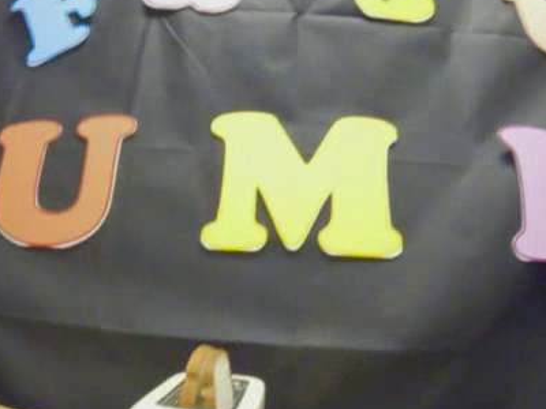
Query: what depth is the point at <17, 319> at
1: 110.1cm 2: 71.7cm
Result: 2: 71.7cm
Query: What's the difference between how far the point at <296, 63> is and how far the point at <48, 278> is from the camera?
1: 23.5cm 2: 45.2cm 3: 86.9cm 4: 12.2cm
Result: 4: 12.2cm
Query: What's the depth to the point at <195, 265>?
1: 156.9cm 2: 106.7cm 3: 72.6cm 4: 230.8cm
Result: 3: 72.6cm
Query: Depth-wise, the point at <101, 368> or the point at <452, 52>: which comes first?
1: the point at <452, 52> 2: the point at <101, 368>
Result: 2: the point at <101, 368>
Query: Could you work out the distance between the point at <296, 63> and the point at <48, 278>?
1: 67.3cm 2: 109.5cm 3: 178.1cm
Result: 1: 67.3cm
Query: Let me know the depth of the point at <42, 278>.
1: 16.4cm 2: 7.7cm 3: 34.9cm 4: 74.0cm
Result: 4: 74.0cm
